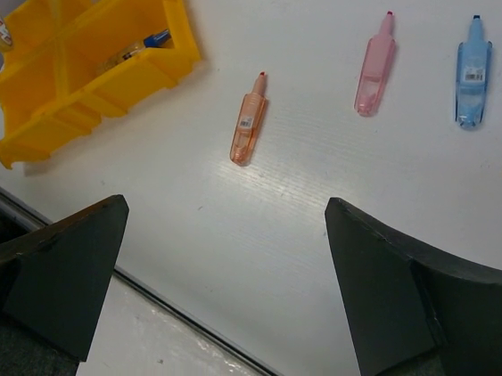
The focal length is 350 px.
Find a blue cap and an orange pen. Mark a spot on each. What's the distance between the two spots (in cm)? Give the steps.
Blue cap: pixel (155, 41), depth ≈ 48.1 cm
Orange pen: pixel (252, 110), depth ≈ 40.0 cm
Offset in the image plane ≈ 16.9 cm
Depth offset = 48.1 - 40.0 = 8.1 cm
Total distance = sqrt(offset in the image plane^2 + depth offset^2) = sqrt(16.9^2 + 8.1^2) = 18.7 cm
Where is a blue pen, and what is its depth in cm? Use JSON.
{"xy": [474, 53], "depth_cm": 31.6}
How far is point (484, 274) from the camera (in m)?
0.068
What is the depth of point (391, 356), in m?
0.085
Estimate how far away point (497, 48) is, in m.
0.320
